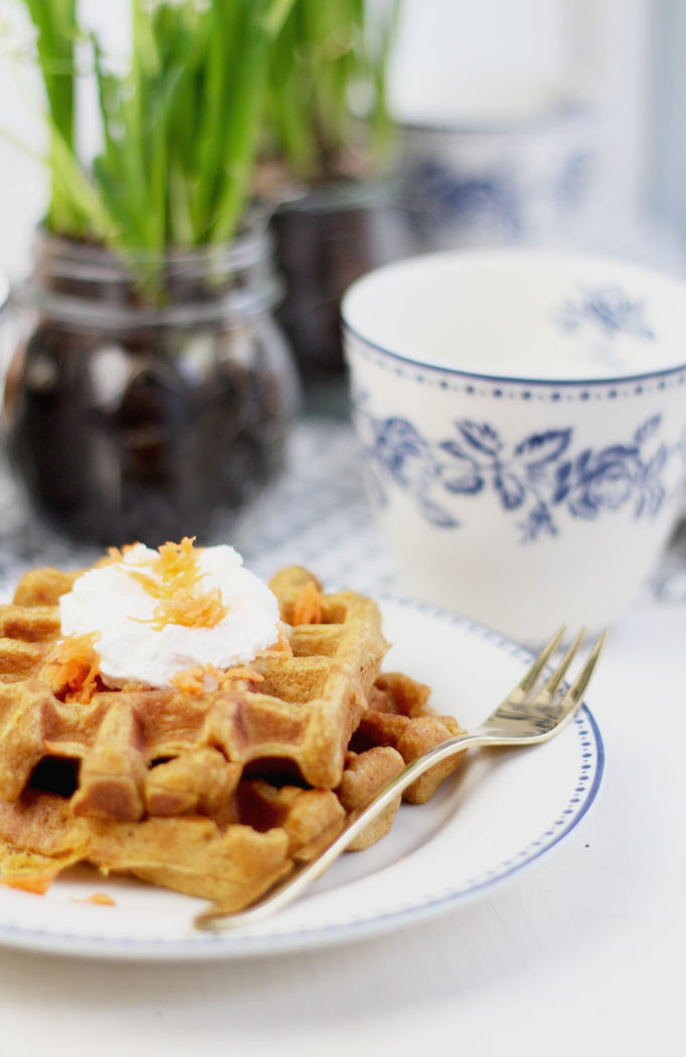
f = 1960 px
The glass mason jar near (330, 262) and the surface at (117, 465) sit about 0.16 meters from each other.
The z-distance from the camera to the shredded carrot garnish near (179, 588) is 0.52 meters.
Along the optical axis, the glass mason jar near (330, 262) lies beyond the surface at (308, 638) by 0.23 meters.
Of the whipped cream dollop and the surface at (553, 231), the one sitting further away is the surface at (553, 231).
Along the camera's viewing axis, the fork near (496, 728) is 0.54 meters out.
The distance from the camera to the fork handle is 0.48 meters.
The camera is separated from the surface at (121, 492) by 0.66 meters.
